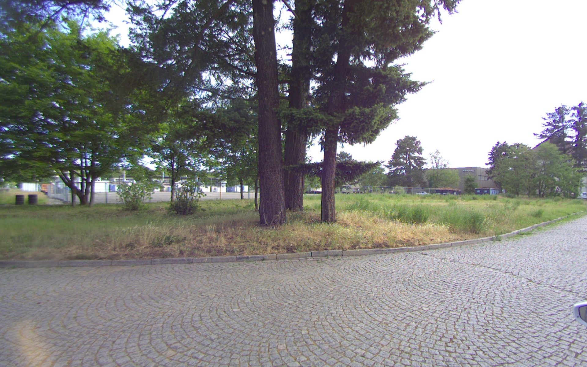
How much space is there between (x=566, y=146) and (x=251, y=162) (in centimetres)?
8788

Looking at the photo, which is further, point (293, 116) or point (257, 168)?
point (257, 168)

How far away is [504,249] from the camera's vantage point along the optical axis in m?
7.85

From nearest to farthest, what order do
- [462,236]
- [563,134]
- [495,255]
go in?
[495,255] < [462,236] < [563,134]

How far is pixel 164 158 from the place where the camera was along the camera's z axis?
84.3 ft

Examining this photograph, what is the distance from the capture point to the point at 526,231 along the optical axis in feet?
39.5

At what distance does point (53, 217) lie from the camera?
12.2 metres

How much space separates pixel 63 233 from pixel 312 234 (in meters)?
7.09

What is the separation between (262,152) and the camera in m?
8.53

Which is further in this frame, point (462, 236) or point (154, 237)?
point (462, 236)

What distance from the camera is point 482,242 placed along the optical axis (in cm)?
927

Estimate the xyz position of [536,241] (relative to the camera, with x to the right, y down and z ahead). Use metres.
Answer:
(7.59, 1.68, 9.48)

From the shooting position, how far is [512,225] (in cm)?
1275

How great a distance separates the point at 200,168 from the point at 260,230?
19.4 m

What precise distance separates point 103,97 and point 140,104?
2637 mm

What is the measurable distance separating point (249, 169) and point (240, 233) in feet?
23.2

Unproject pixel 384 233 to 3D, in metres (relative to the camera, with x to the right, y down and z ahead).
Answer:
(2.70, 1.41, 9.16)

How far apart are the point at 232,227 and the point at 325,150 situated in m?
3.64

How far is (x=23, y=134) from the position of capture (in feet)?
56.6

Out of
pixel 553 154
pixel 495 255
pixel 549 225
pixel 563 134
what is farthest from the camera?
pixel 563 134

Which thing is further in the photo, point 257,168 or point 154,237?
point 257,168

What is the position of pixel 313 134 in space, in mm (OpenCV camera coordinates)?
(515, -1445, 8897)

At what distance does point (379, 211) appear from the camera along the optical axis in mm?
13693
